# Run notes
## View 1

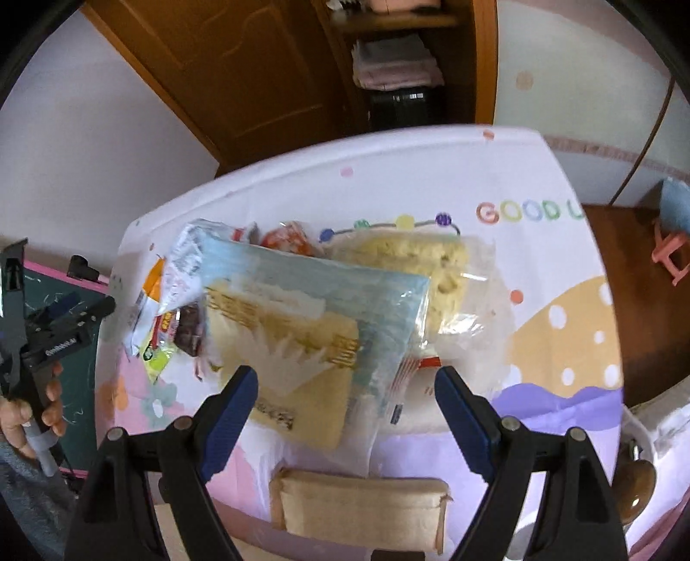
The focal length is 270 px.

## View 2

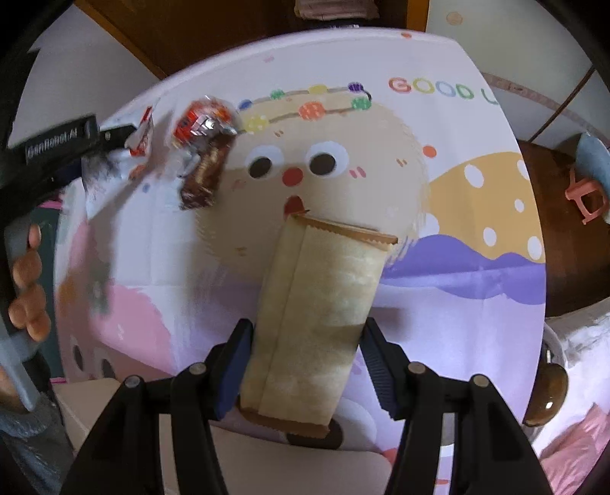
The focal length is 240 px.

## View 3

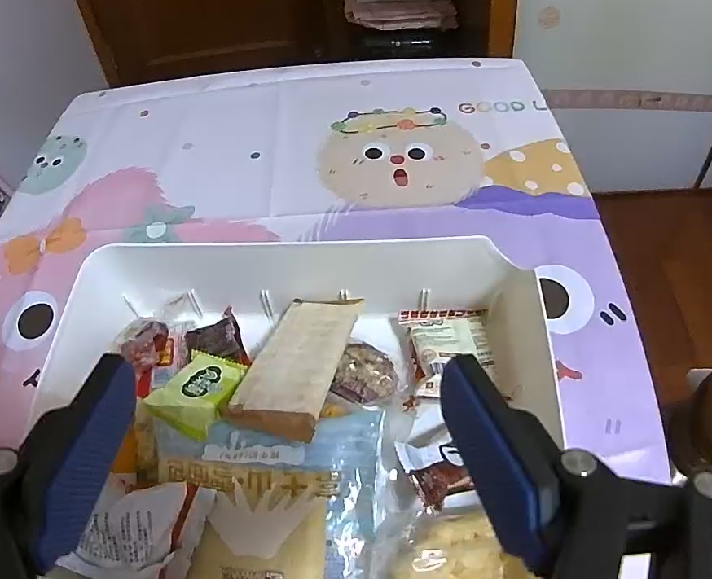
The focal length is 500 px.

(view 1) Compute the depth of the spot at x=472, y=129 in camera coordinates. ~8.3 inches.
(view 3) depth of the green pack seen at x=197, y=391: ~11.6 inches.
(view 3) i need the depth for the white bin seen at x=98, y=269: ~13.2 inches.
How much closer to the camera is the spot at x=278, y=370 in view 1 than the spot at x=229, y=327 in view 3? 8.6 inches.
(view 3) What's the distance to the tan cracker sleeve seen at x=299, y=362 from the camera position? ~12.2 inches.
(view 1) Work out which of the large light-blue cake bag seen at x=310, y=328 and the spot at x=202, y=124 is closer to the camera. The large light-blue cake bag seen at x=310, y=328.
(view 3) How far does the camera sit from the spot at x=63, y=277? ~17.0 inches.
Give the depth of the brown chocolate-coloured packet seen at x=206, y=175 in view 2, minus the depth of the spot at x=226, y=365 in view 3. -5.6 inches.
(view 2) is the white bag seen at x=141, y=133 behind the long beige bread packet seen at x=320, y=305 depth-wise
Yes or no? Yes.
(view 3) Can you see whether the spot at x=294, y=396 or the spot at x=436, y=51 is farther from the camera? The spot at x=436, y=51.
